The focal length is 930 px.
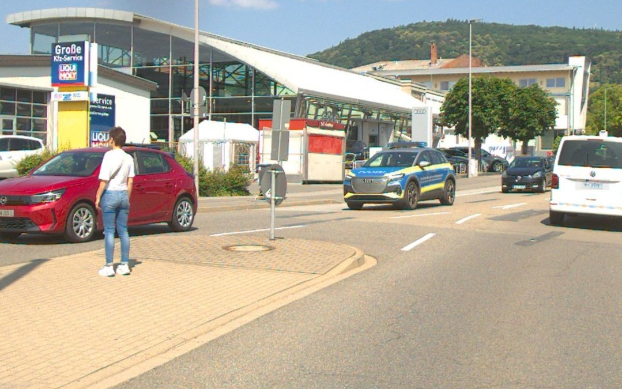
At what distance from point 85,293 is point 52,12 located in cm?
5559

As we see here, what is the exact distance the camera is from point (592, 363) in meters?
7.21

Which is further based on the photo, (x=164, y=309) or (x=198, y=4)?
(x=198, y=4)

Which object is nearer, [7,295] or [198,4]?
[7,295]

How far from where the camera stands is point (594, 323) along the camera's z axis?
8921 mm

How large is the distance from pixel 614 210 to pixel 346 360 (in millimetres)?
13712

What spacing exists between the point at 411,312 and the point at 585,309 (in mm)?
1857

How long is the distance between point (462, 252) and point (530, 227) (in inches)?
226

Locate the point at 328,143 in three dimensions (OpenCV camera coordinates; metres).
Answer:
(0.83, -2.28, 43.62)

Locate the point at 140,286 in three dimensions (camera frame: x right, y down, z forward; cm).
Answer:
(-187, 96, 1029)

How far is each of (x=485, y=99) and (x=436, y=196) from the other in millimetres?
34928

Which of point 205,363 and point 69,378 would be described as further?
point 205,363

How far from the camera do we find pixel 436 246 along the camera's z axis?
1509 cm

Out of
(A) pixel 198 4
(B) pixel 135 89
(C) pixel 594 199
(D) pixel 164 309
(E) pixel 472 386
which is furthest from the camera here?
(B) pixel 135 89

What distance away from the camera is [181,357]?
714 centimetres

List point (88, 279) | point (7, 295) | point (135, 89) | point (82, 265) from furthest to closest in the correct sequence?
1. point (135, 89)
2. point (82, 265)
3. point (88, 279)
4. point (7, 295)

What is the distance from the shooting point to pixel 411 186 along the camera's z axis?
24.4 m

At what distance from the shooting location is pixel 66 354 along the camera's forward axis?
710cm

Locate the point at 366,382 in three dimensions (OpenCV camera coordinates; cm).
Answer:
(39, 125, 655)

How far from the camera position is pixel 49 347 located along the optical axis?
7.37m

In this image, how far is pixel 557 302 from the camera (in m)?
9.92

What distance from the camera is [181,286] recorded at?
33.8 ft

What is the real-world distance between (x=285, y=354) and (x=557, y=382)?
6.87ft
